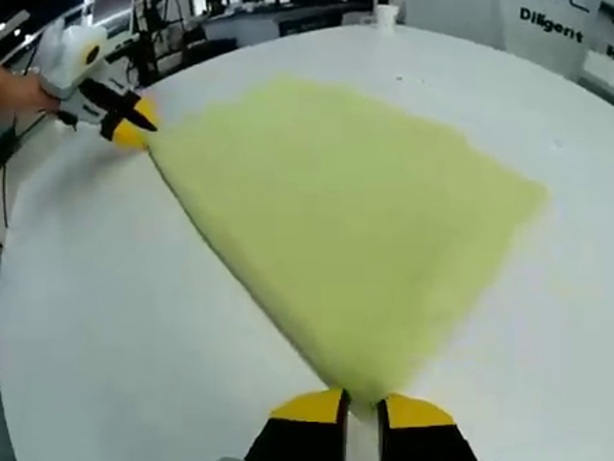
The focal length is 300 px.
### What's the camera's distance to the spot at (160, 315)? Give it in inches.
6

### What's the distance between the spot at (442, 407) and the spot at (289, 278)? Give it in inches.
4

### What's the depth to the spot at (377, 306)? Give it in inches.
5

### Give me the range from the camera to the spot at (152, 115). Give it in inches.
12

### Say how far the spot at (583, 163) is from the spot at (152, 115). Give it in inches.
20

